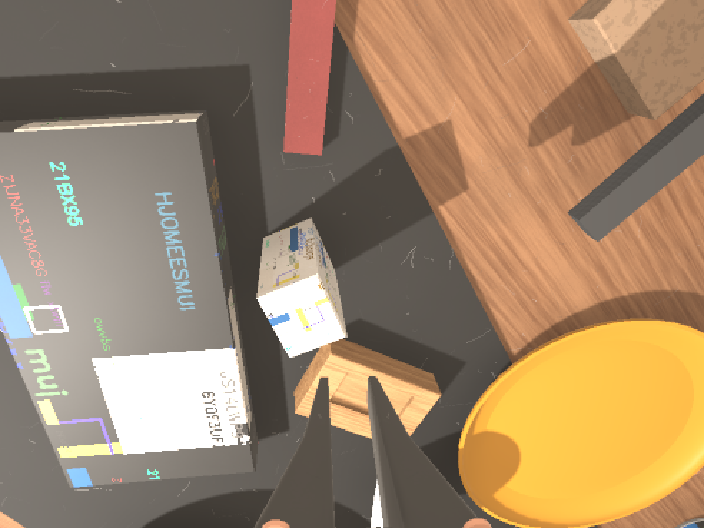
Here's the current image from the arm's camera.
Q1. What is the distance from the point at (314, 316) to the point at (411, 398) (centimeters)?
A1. About 10.7 cm

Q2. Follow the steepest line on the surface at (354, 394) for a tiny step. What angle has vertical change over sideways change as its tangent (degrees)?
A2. About 0°

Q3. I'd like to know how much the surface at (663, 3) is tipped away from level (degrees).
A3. About 0°

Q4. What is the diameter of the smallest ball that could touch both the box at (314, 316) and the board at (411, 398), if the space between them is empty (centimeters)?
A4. About 3.4 cm

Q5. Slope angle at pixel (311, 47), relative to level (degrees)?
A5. About 0°

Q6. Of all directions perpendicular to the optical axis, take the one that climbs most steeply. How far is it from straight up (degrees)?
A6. About 64°

